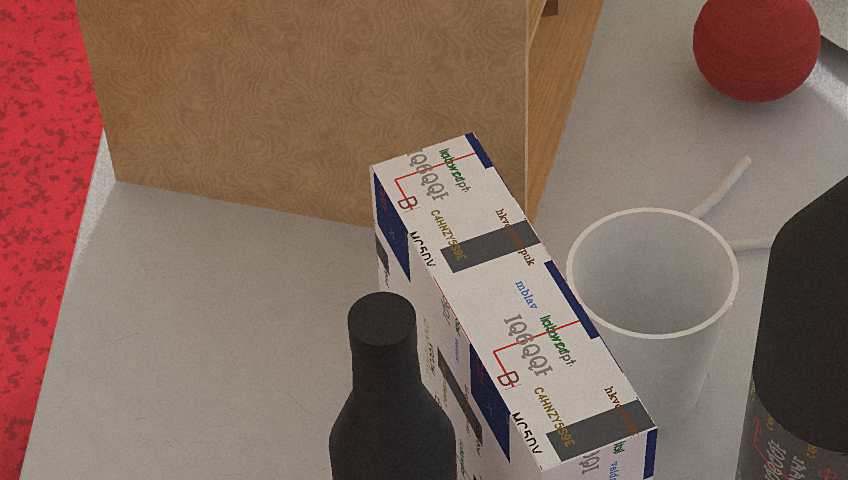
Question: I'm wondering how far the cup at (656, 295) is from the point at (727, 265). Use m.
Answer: I get 0.068 meters.

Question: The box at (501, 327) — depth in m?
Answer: The camera is 0.916 meters from the box at (501, 327).

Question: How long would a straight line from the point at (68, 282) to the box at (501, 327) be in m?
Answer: ~0.345 meters

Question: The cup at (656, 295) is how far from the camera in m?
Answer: I'd estimate 1.076 meters.

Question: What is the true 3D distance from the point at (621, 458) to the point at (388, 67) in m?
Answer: ~0.289 meters

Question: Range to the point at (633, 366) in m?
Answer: Around 1.006 meters.

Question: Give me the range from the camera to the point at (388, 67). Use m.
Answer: Roughly 1.061 meters.

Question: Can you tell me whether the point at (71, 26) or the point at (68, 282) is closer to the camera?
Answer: That's the point at (68, 282).

